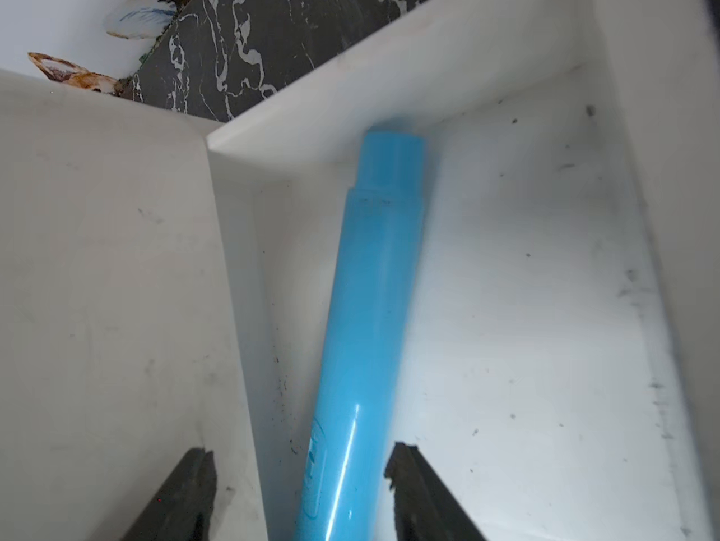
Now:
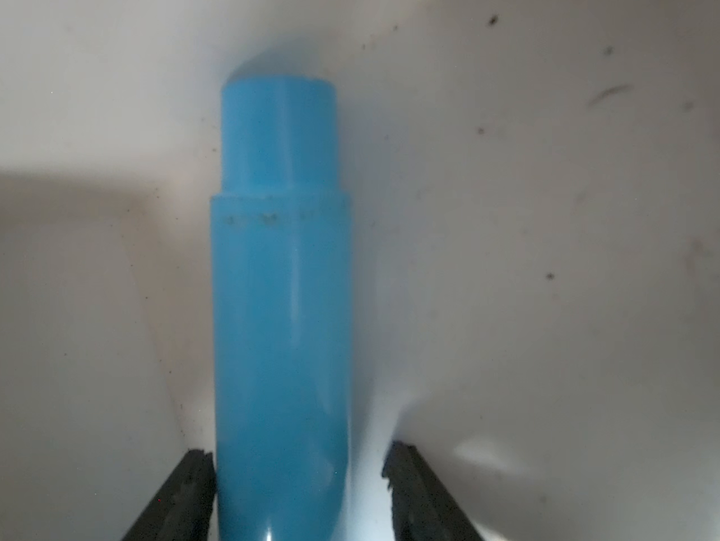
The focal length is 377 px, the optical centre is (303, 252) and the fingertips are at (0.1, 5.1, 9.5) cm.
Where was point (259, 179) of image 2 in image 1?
[378, 182]
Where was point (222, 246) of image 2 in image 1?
[352, 217]
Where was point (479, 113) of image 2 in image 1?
[499, 165]
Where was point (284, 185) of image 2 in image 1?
[391, 187]
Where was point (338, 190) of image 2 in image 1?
[416, 196]
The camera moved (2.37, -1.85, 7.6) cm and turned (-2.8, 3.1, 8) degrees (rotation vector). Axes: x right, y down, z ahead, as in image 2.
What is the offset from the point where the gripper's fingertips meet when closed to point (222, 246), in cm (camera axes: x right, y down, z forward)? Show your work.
Same point in image 1: (352, 217)
Lens distortion: small
With the camera's turn undone = (352, 217) rotated by (2.8, -3.1, -8) degrees = (325, 194)
Disparity in x = 325 − 222 = 103 px
Pixels from centre = 325 − 303 = 22 px
Depth = (focal length × move right − pixels from centre × move ahead) / disparity = (377 × 2.37 − 22 × 7.6) / 103 = (893.49 − 167.2) / 103 = 726.29 / 103 = 7.1 cm
Right of the camera = (x − centre x) × depth / focal length = (222 − 303) × 7.1 / 377 = -1.5 cm
Down from the camera = (y − centre y) × depth / focal length = (246 − 252) × 7.1 / 377 = -0.1 cm
From the fingertips = (right, down, depth) − fingertips = (-1.5, -0.1, 7.1) − (0.1, 5.1, 9.5) = (-1.6, -5.2, -2.4) cm
Would closing now pinch that exact spot? no
